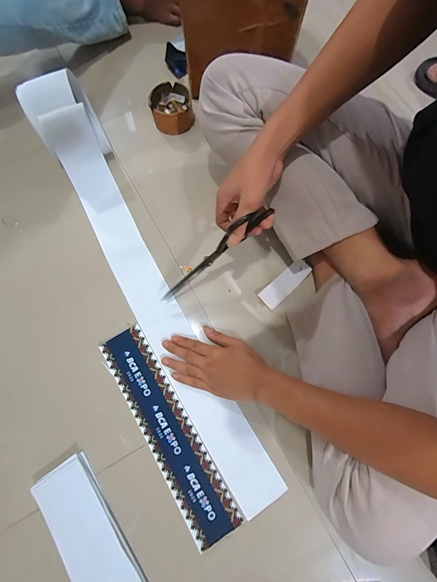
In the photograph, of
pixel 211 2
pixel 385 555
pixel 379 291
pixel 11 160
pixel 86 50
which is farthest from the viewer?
pixel 86 50

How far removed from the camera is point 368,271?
41.9 centimetres

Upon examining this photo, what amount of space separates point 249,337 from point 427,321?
258 millimetres

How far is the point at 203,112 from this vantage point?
0.432m

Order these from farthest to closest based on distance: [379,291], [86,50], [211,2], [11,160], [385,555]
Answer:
1. [86,50]
2. [11,160]
3. [211,2]
4. [379,291]
5. [385,555]

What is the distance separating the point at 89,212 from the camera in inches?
21.15

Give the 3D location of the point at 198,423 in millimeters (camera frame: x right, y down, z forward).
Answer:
(-33, 212, 455)

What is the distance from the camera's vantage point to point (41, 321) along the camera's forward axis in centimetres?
48.9

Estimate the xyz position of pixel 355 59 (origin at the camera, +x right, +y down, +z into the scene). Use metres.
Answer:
(0.152, -0.258, 0.318)

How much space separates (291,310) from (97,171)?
454mm

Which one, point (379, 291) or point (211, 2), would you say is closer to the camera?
point (379, 291)

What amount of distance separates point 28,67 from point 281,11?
1.842ft

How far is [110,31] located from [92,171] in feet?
1.149

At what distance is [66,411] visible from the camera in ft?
1.520

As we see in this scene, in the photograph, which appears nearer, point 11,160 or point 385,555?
point 385,555

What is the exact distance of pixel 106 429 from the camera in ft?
1.507

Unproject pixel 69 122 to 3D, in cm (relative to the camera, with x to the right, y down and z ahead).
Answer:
(-25.5, -28.9, 48.8)

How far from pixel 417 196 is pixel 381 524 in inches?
15.14

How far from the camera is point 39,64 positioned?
2.102ft

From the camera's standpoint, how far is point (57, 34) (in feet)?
1.813

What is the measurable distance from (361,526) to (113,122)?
77.4 centimetres

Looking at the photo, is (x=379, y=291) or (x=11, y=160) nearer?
(x=379, y=291)

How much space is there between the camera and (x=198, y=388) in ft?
1.518
